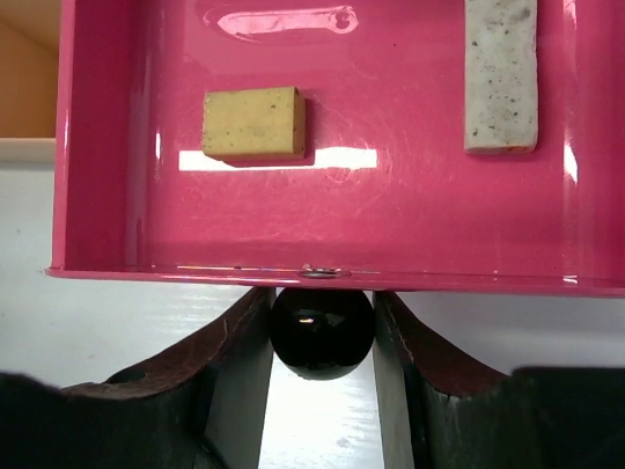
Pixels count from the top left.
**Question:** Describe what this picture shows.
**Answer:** A dark gripper is at a round black knob on the front of a glossy pink drawer, which holds a yellowish block and a pale speckled block.

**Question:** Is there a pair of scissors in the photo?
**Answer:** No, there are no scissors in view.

**Question:** Determine whether the yellow eraser at pixel (254, 123) is narrower than 0.39 inches. Answer in JSON.
**Answer:** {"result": false}

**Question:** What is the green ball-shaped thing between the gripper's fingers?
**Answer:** It's black, not green; it looks like a knob.

**Question:** how long is the thing, the yellow eraser at pixel (254, 123)
I need it in inches. Answer in JSON.
**Answer:** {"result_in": 1.3}

